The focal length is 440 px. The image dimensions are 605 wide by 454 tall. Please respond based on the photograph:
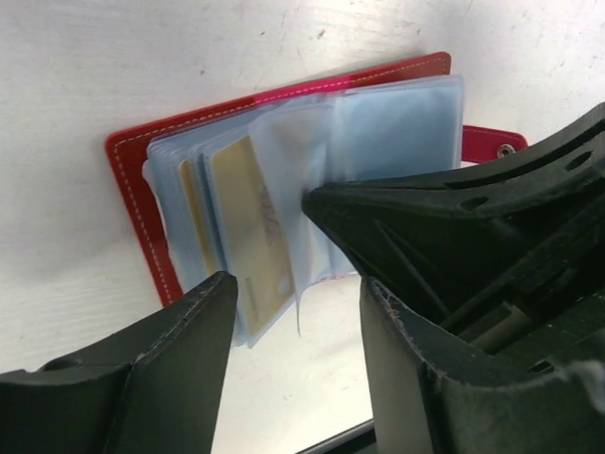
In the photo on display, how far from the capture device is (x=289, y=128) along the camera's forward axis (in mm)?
180

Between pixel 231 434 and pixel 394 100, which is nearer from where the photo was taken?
pixel 394 100

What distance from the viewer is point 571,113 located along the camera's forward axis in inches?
12.00

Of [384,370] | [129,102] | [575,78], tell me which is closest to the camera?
[384,370]

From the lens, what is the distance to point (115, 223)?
0.17 meters

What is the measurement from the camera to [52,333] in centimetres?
16.9

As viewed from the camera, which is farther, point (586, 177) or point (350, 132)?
point (350, 132)

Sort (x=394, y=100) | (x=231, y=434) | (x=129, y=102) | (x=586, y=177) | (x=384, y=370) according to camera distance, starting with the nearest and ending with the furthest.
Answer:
(x=384, y=370)
(x=586, y=177)
(x=129, y=102)
(x=394, y=100)
(x=231, y=434)

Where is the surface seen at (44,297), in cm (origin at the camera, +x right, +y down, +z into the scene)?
(-9.6, 2.6, 16.2)

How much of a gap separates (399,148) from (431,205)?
0.168 ft

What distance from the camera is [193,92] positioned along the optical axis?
160 millimetres

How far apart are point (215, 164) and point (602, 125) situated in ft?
0.42

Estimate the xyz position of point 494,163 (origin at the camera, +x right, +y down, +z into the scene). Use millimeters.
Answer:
(74, -24, 165)

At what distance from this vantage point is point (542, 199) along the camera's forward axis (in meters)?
0.13

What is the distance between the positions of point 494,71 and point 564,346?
170mm

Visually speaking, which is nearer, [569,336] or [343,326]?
[569,336]

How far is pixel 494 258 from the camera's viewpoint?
5.90 inches

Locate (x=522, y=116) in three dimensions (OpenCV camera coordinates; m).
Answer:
(0.141, -0.071, 0.275)

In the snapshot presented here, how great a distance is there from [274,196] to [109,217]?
0.212ft

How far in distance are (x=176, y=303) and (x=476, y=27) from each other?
0.20 m

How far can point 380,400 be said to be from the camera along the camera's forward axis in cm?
10.2

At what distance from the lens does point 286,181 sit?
0.19m

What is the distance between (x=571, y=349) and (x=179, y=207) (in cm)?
14.0
